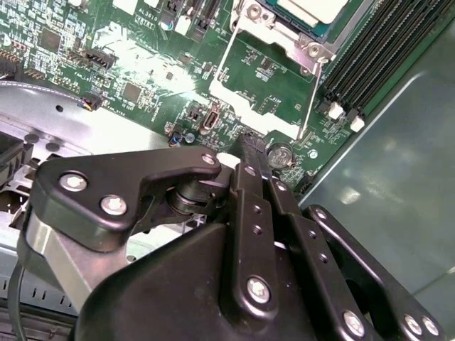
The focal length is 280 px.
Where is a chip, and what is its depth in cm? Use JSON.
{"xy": [51, 39], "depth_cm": 18.2}
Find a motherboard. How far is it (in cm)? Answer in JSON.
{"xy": [294, 72], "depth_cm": 19.6}
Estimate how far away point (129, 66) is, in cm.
19.2
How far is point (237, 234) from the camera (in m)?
0.08
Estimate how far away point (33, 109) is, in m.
0.22
